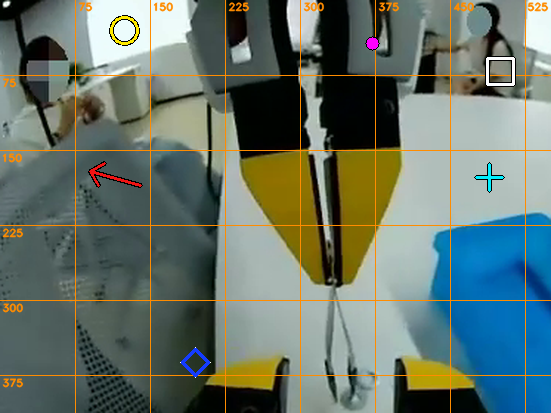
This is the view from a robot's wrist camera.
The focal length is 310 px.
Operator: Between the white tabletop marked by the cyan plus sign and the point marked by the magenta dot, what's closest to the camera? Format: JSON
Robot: {"answer": "point marked by the magenta dot"}
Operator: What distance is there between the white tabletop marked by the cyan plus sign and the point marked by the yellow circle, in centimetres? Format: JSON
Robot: {"answer_cm": 473.3}
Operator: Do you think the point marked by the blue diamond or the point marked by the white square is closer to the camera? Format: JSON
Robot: {"answer": "point marked by the blue diamond"}
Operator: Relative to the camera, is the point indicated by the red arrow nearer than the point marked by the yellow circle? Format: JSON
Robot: {"answer": true}
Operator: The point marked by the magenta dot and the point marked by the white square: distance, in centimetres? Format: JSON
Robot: {"answer_cm": 226.9}
